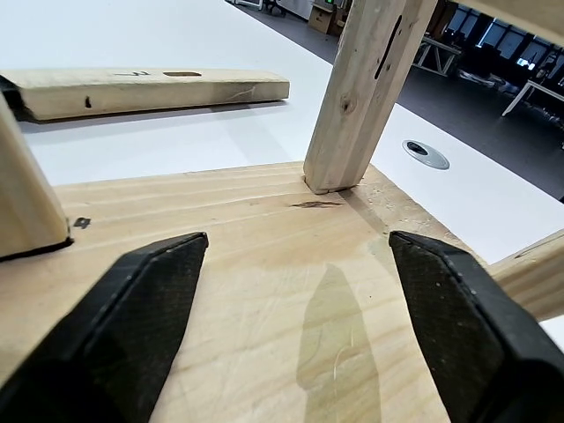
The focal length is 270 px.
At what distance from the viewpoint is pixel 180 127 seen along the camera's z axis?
0.193m

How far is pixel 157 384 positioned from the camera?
70 mm

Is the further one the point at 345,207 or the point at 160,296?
the point at 345,207

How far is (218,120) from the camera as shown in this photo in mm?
215

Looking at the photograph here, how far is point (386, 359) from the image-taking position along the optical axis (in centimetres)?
10.4

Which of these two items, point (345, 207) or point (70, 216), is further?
point (345, 207)

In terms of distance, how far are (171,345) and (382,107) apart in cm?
14.4

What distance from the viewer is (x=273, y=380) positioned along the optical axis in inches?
3.52

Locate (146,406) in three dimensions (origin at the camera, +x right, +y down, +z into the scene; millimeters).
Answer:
(-36, 45, 66)

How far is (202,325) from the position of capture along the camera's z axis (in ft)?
0.311

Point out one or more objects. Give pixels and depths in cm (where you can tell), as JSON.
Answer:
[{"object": "round cable port", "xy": [425, 153]}, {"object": "loose leg", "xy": [150, 87], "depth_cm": 18.5}, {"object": "seat board", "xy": [264, 256], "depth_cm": 12.3}, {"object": "standing leg", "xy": [367, 87], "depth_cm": 13.4}]

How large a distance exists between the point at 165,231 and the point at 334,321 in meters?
0.082

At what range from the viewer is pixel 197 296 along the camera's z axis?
0.333 feet

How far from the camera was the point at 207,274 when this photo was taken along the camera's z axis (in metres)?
0.108

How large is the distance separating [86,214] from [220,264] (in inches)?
2.35

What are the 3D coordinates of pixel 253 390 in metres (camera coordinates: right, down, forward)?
(-0.012, 0.053, 0.085)

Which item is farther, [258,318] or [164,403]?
[258,318]

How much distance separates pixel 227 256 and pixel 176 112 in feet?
0.488
